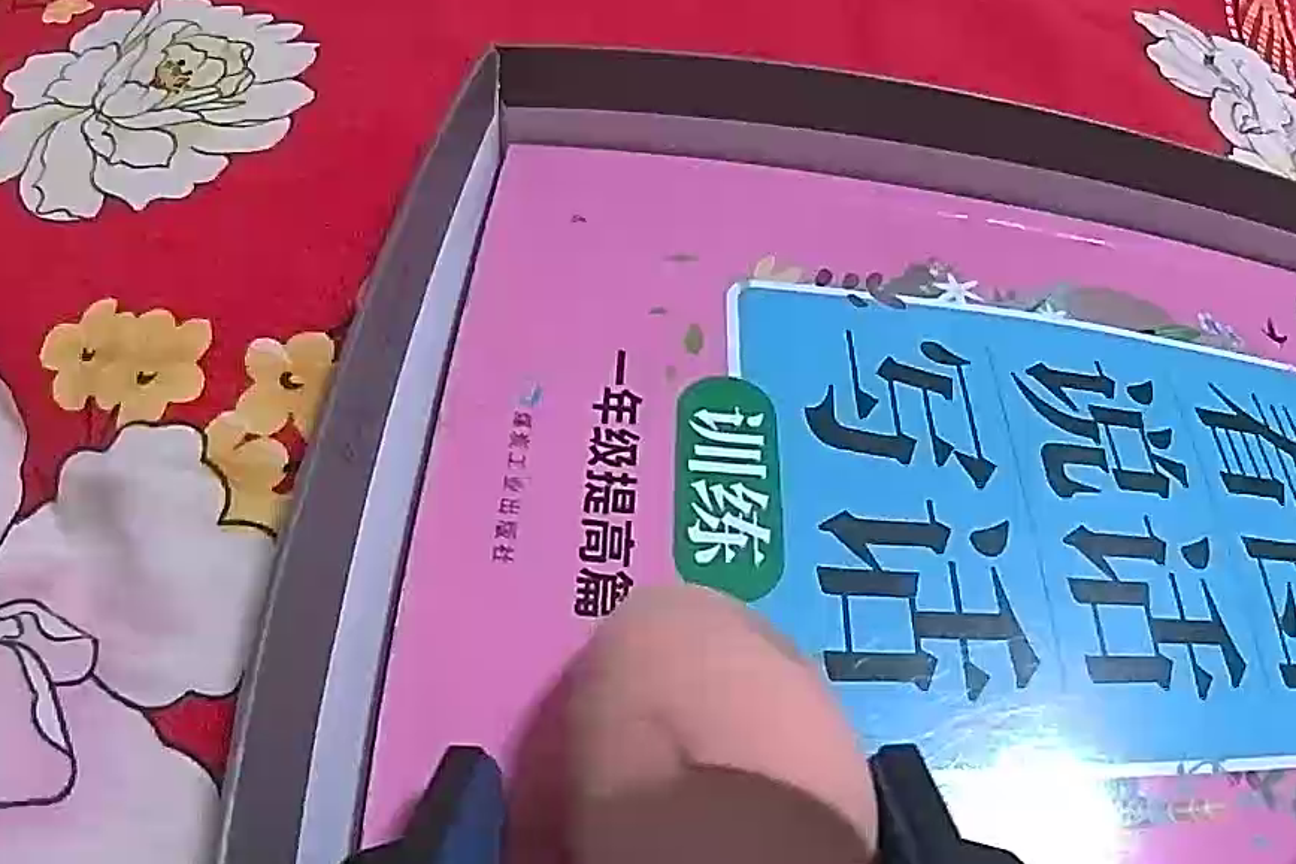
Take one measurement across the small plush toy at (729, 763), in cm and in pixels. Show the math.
Physical size ≈ 3.5 cm
Edge pixels: (564, 791), (856, 742)
Size in the image = √((856 - 564)² + (791 - 742)²) = 296 px
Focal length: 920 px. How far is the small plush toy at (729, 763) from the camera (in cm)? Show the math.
Depth = focal length · physical size / size in the image = 920 · 3.5 / 296 = 10.9 cm
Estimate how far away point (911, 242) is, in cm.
21.7
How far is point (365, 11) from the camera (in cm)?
24.1
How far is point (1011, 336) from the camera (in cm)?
20.3
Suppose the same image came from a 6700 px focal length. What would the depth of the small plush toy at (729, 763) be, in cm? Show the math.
Depth = focal length · physical size / size in the image = 6700 · 3.5 / 296 = 79.2 cm
